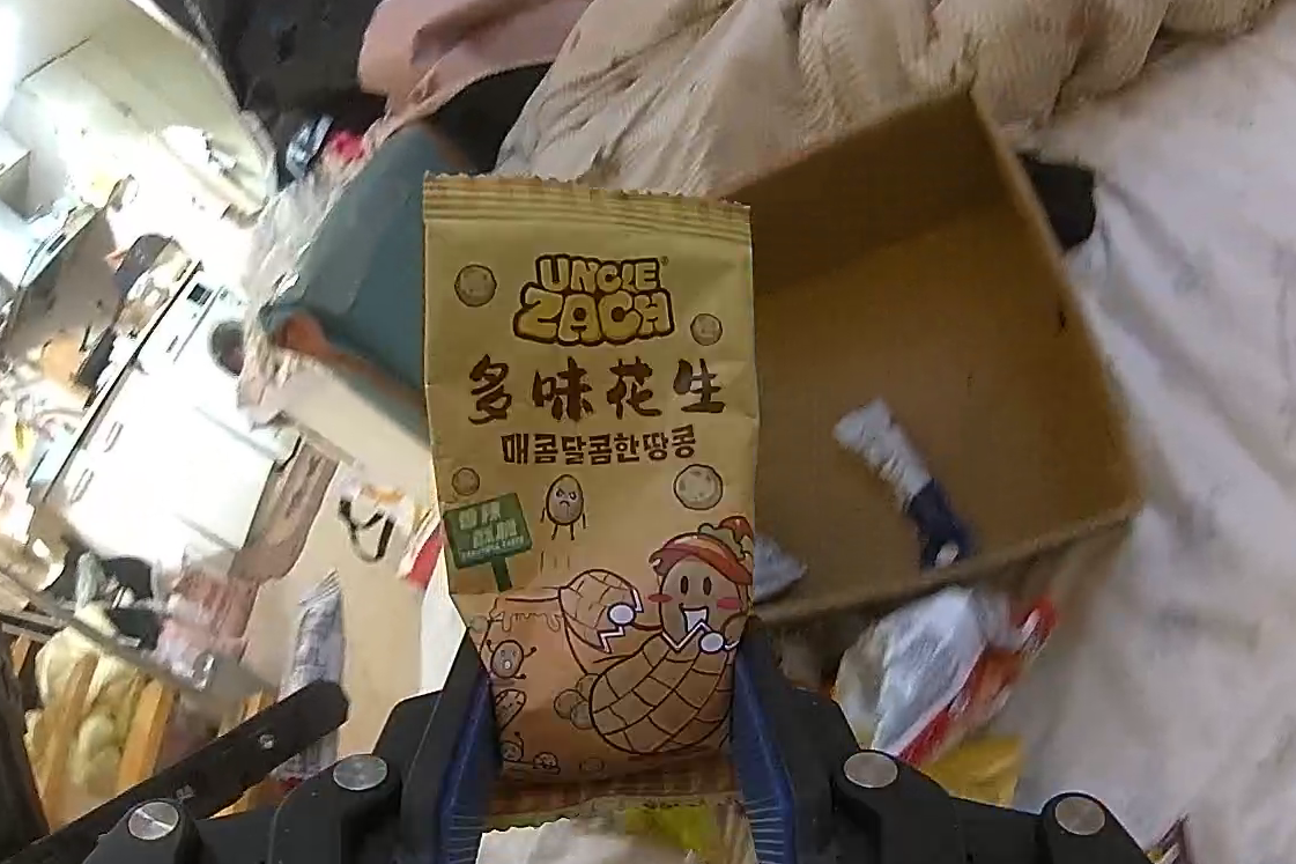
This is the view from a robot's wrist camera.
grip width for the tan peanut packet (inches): 1.8
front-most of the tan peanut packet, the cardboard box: tan peanut packet
